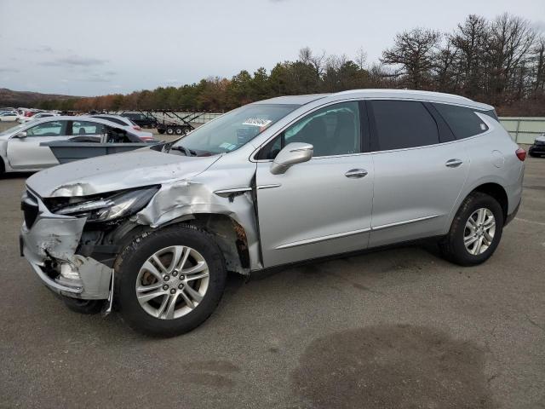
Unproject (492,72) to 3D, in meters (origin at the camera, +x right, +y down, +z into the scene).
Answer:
(21.38, -12.86, 42.75)

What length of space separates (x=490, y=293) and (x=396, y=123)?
176 centimetres

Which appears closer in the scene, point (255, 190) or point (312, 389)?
point (312, 389)

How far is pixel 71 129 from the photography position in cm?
1093

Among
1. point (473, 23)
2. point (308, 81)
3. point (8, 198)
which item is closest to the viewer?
point (8, 198)

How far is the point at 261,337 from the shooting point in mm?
3209

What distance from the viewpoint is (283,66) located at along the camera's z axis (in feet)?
233

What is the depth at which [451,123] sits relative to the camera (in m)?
4.39

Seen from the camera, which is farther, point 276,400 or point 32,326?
point 32,326

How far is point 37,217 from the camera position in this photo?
297 cm

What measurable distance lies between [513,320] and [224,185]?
2.50 meters

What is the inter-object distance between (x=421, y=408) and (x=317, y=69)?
56993 millimetres

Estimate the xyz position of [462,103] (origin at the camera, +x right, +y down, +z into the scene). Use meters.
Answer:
(2.00, -1.06, 4.63)

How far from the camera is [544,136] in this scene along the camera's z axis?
17.8 metres

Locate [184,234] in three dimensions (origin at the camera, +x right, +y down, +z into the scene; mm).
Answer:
(-607, 208, 3029)

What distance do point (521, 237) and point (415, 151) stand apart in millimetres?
2816

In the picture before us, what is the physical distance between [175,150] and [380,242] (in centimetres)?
201

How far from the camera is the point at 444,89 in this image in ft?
144

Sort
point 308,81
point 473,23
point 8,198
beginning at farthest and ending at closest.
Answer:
1. point 308,81
2. point 473,23
3. point 8,198

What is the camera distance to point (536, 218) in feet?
22.6

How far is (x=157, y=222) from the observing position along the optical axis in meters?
2.93

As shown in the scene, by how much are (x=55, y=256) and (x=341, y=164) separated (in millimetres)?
2222
